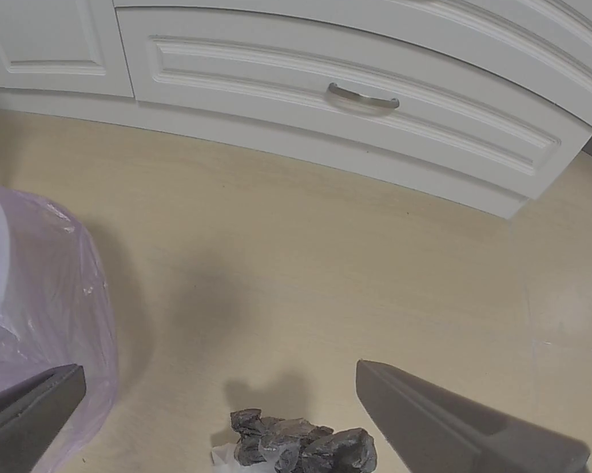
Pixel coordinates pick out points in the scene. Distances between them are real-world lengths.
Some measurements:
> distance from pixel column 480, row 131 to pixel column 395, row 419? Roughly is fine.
50 cm.
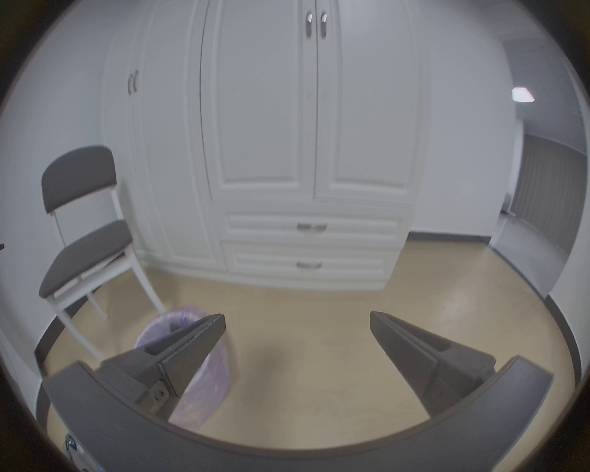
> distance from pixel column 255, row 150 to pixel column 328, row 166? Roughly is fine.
25 cm.
